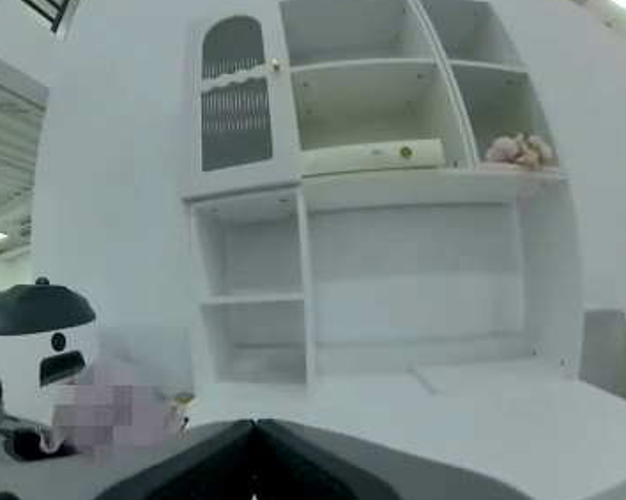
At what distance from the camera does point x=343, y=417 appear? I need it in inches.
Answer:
Somewhere near 18.5 inches.
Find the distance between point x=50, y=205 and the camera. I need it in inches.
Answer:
It's roughly 36.9 inches from the lens.
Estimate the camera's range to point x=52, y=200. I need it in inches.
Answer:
Close to 37.0 inches.
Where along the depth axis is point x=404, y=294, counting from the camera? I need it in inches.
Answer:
Approximately 31.4 inches.
